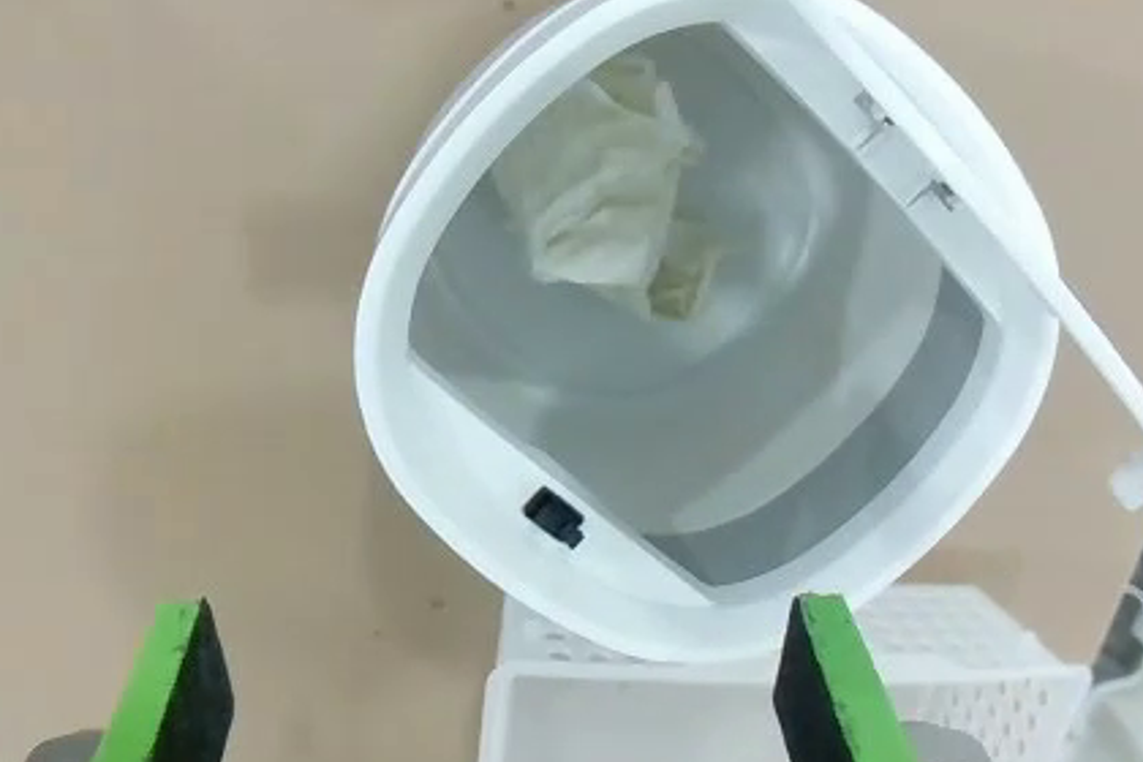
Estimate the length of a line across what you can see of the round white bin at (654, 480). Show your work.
Actual size ≈ 13.3 cm
Edges: (433, 527), (1022, 176)
Apparent size = sqrt((1022 - 433)^2 + (527 - 176)^2) = 686 px
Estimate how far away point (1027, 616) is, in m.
0.39
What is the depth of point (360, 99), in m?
0.29
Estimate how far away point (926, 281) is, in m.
0.25
